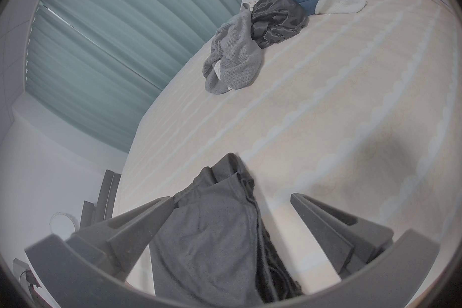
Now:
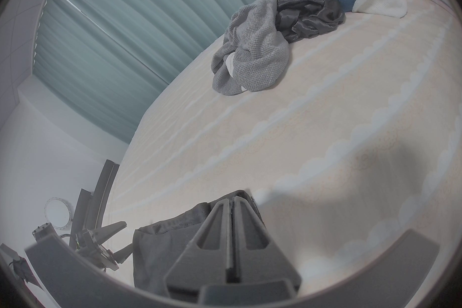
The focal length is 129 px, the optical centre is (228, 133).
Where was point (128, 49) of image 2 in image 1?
[120, 60]
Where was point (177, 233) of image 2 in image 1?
[189, 196]
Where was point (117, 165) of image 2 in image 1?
[117, 174]
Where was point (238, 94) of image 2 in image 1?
[226, 92]
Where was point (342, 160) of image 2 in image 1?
[292, 123]
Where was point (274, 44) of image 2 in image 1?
[248, 53]
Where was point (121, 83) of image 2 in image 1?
[115, 93]
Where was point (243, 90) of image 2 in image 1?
[229, 89]
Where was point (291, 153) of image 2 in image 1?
[261, 125]
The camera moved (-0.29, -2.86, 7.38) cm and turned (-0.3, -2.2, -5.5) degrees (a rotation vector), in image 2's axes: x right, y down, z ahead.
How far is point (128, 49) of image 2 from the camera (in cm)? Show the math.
In image 1: (120, 60)
Lens distortion: too large to triangulate
Depth ≈ 103.3 cm
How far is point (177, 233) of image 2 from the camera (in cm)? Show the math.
In image 1: (189, 196)
Lens distortion: too large to triangulate
Depth ≈ 13.7 cm
